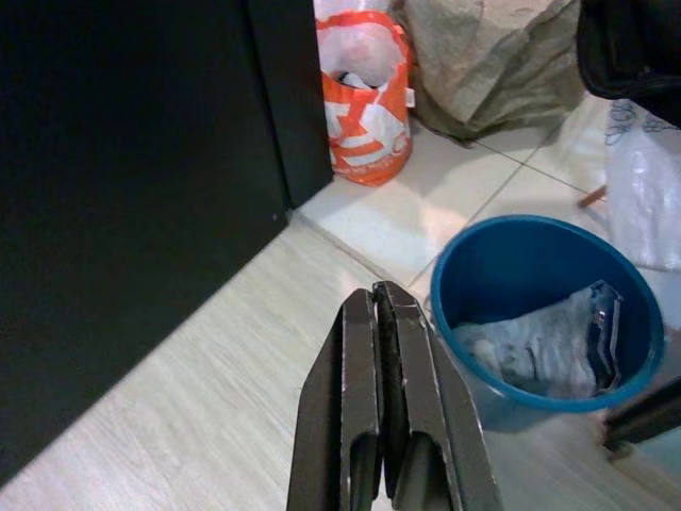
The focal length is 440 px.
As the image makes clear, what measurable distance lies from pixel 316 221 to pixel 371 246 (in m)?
0.152

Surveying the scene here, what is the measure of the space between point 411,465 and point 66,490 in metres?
0.914

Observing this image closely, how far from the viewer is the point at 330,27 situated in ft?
3.344

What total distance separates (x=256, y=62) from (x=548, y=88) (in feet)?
2.468

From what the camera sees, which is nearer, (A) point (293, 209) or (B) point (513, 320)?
(B) point (513, 320)

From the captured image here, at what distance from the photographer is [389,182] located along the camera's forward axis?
1.112 meters

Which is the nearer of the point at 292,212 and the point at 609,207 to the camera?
the point at 609,207

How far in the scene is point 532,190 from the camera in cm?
106.7

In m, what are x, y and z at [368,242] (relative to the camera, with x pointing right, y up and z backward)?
(0.057, 0.025, -1.002)

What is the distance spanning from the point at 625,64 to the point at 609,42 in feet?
0.141

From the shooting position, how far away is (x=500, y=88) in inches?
42.02

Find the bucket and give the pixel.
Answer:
(511,257)

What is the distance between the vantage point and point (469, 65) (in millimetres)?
935

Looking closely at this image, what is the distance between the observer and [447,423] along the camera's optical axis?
0.220ft

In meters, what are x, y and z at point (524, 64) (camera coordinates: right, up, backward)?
(0.432, 0.452, -1.030)

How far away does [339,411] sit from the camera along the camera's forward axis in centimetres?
6.7

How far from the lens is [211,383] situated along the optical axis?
830 mm

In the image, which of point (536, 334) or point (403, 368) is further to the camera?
point (536, 334)
